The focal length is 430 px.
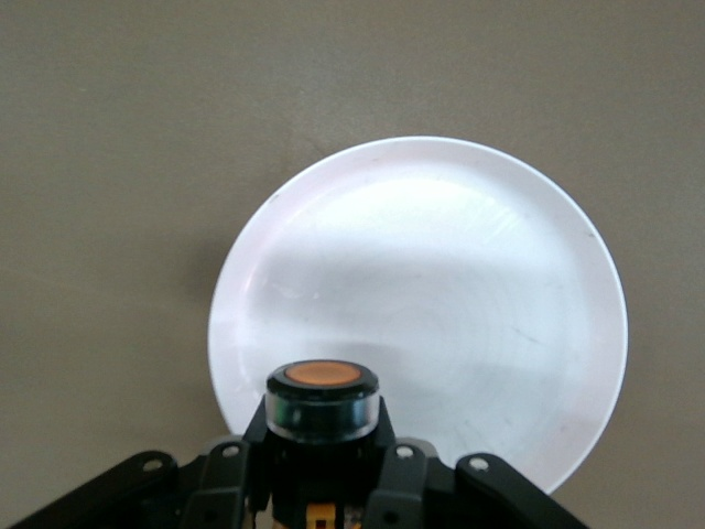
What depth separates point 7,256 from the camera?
0.206 metres

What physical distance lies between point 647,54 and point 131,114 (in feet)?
0.766

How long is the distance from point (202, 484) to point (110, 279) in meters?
0.144

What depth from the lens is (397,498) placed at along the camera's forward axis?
9.4cm

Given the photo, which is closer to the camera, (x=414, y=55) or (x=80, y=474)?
(x=414, y=55)

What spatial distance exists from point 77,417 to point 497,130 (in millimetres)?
249

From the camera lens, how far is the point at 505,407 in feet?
0.655

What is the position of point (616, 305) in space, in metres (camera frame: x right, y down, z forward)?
(0.112, 0.017, 0.182)

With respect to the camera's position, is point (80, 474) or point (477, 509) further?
point (80, 474)

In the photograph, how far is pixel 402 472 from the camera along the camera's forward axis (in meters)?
0.106

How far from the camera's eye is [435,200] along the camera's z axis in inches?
7.35

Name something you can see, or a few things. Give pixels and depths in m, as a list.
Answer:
- orange switch [322,402]: 0.114 m

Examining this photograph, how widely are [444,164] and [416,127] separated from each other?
0.081ft

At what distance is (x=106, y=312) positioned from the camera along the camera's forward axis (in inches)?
8.19

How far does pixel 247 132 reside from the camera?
19.5cm

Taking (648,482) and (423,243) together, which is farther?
(648,482)

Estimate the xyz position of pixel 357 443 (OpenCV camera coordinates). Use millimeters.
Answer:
(1, 49, 117)

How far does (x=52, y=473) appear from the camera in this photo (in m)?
0.220
